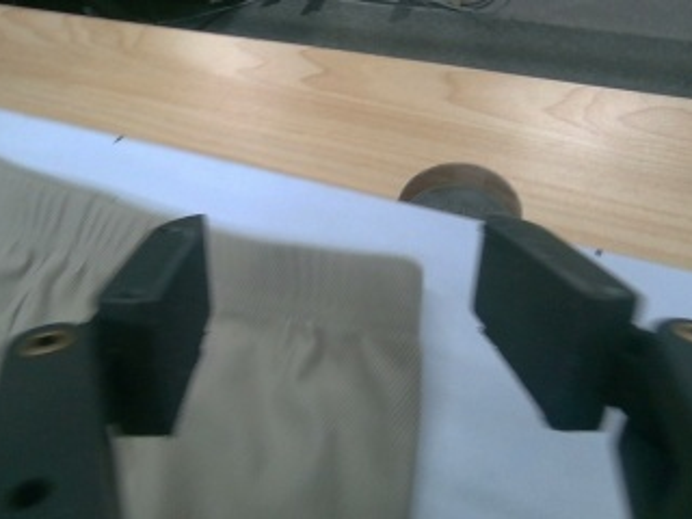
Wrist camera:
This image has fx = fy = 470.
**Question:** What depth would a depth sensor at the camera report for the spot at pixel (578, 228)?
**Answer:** It's 19.1 cm away.

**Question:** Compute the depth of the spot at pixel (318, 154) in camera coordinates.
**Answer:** 22.3 cm, roughly.

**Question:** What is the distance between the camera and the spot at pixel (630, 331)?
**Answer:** It's roughly 7.7 cm from the lens.

